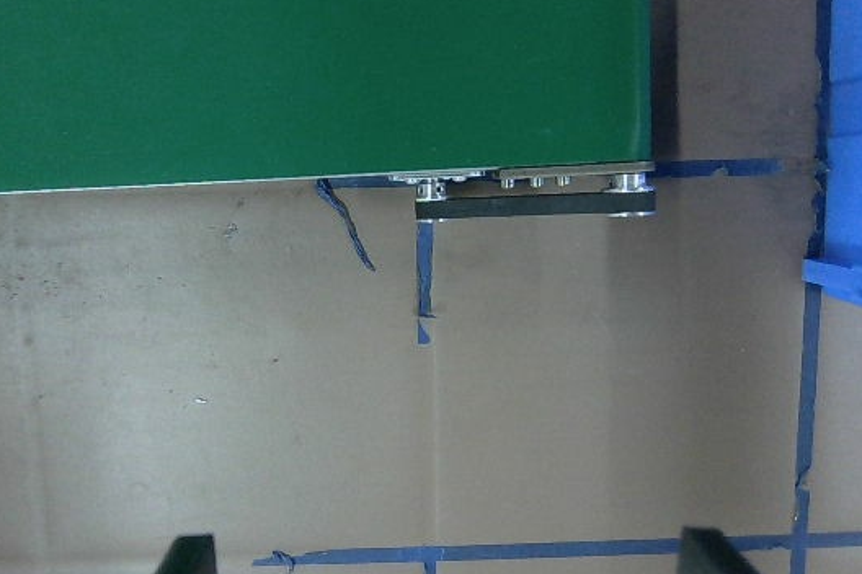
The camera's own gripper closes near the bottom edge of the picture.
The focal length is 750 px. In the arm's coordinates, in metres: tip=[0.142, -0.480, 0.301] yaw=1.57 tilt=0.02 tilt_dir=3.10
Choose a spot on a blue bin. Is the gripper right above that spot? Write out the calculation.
Blue bin: pixel (861, 268)
Going straight down, the gripper lands at: (408, 336)
Error right in the image ≈ 0.241 m
Error up in the image ≈ 0.041 m
Image right, in the arm's axes = (cos(yaw), sin(yaw)) = (cos(1.57), sin(1.57)) = (0.001, 1.000)
Image up, in the arm's axes = (-sin(yaw), cos(yaw)) = (-1.000, 0.001)
Move = error right × image right + error up × image up = 0.241 × (0.001, 1.000) + 0.041 × (-1.000, 0.001) = (-0.041, 0.241) m
New position = tip + move = (0.142, -0.480) + (-0.041, 0.241) = (0.101, -0.239) m
Distance to move = √((-0.041)² + 0.241²) = 0.244 m
Lined up (within 0.02 m)? 0.244 ≥ 0.02, so no
